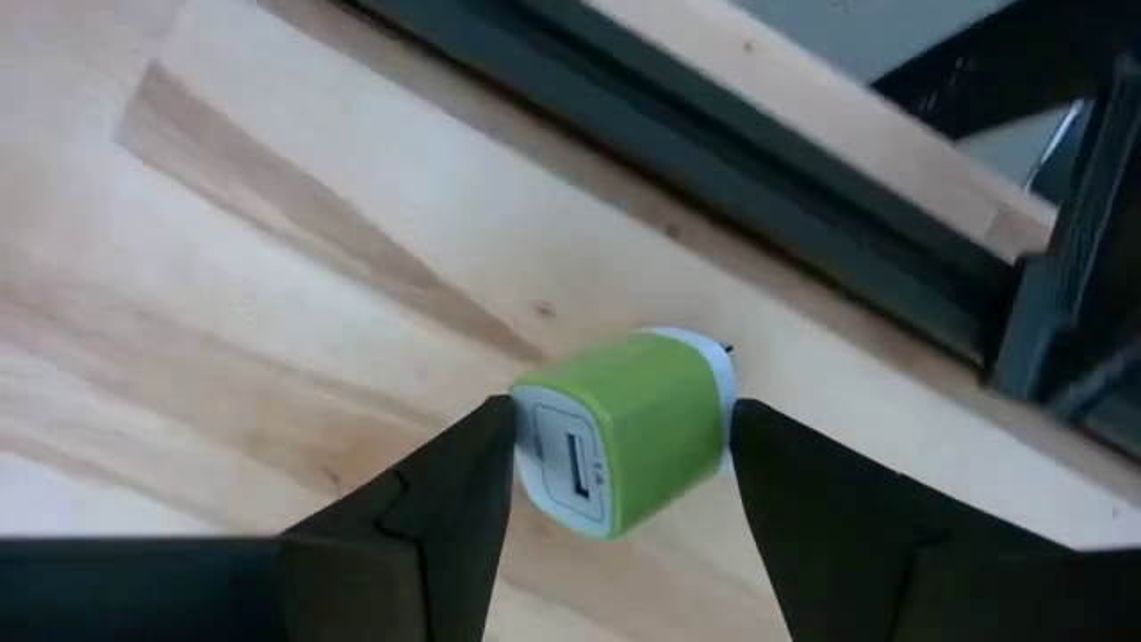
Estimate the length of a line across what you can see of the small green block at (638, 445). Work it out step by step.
Physical span ≈ 3.1 cm
Edge pixels: (599, 346), (663, 506)
Apparent span = √((663 - 599)² + (506 - 346)²) = 172 px
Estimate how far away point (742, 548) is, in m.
0.136
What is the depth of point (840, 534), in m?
0.071
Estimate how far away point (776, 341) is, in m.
0.133
